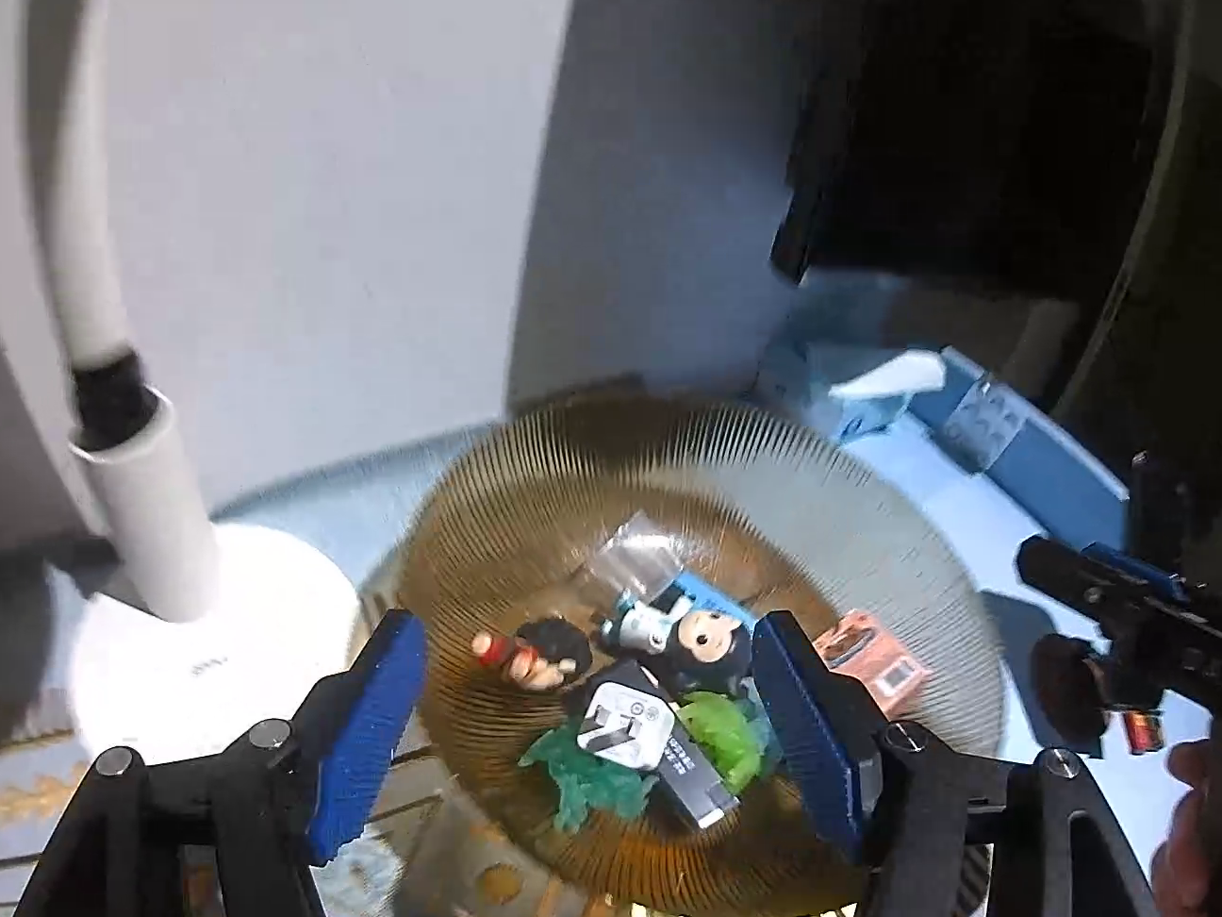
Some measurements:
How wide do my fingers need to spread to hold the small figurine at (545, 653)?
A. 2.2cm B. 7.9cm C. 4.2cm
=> C
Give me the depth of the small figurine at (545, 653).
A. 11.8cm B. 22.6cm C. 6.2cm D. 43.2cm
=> B
